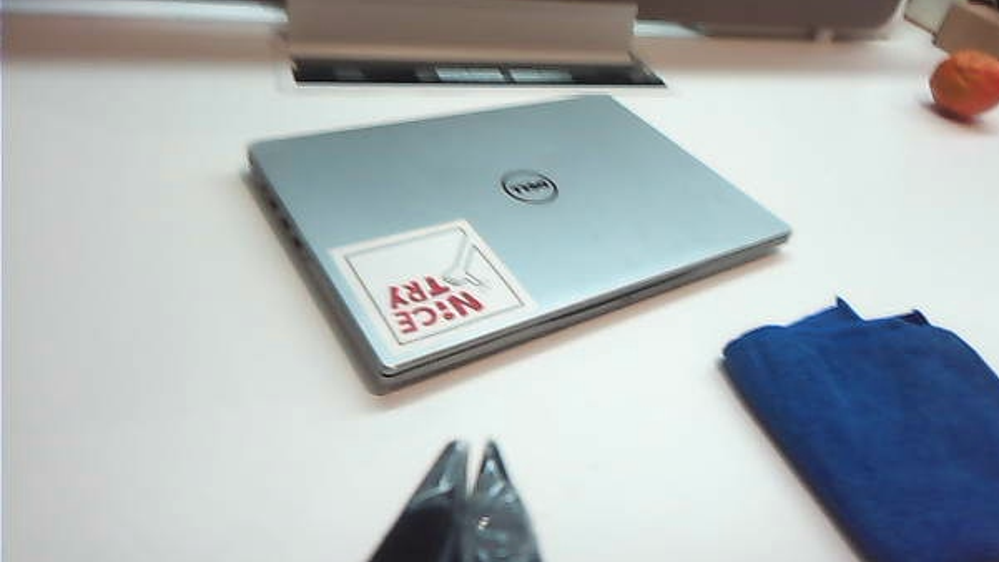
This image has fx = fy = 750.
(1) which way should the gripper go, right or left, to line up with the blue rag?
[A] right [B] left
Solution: [A]
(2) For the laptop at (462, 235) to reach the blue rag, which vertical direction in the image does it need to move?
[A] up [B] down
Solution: [B]
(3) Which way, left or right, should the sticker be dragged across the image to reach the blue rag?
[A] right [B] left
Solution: [A]
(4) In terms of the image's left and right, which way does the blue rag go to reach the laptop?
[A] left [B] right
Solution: [A]
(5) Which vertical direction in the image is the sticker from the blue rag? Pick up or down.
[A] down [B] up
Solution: [B]
